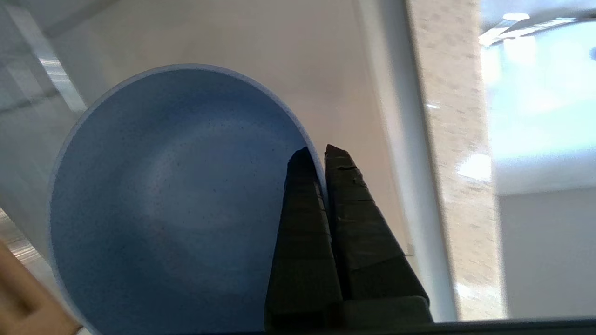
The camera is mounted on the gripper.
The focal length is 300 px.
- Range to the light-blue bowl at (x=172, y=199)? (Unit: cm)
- 15.9 cm
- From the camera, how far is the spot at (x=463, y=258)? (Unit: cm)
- 24.7 cm
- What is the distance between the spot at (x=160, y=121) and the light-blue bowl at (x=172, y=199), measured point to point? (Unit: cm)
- 4.1 cm
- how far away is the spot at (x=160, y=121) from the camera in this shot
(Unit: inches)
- 5.8 in
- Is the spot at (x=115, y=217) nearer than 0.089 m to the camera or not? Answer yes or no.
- no
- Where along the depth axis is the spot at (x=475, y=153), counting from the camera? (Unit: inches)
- 8.2 in
